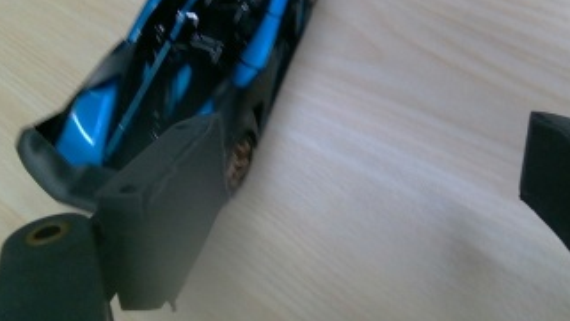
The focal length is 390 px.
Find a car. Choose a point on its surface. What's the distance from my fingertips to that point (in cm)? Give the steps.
Where the fingertips would meet: at (369, 131), depth ≈ 11.2 cm
Car: at (196, 64), depth ≈ 14.0 cm
Forward = object depth − fingertip depth = 14.0 − 11.2 = 2.8 cm
Right of the fingertips ≈ -6.0 cm
Down from the fingertips ≈ -2.3 cm
Total distance = √(forward² + right² + down²) = √(2.8² + (-6.0)² + (-2.3)²) = 7.0 cm
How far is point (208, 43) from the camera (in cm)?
14.3
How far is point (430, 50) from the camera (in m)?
0.17
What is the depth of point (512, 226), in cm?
13.6
